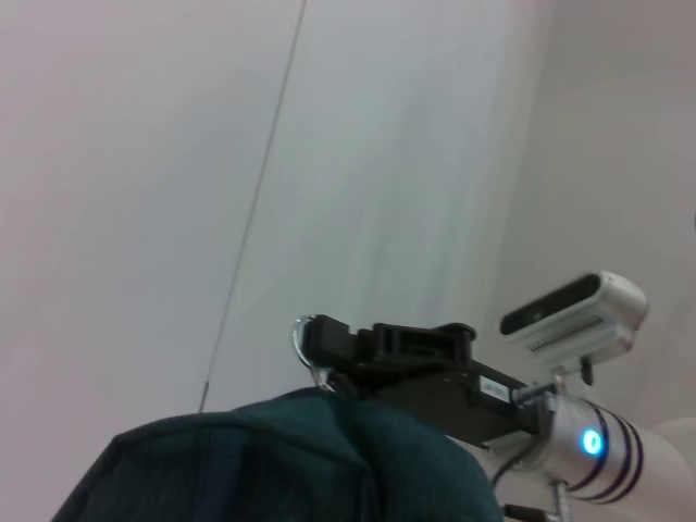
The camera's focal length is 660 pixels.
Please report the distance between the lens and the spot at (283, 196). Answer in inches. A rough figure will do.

roughly 27 inches

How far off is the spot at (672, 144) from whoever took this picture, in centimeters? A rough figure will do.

roughly 154 centimeters

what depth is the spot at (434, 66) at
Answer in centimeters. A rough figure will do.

roughly 97 centimeters

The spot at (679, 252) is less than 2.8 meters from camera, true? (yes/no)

yes

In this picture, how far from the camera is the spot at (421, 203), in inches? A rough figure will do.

roughly 41 inches

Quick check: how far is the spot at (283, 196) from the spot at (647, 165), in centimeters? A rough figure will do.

roughly 117 centimeters

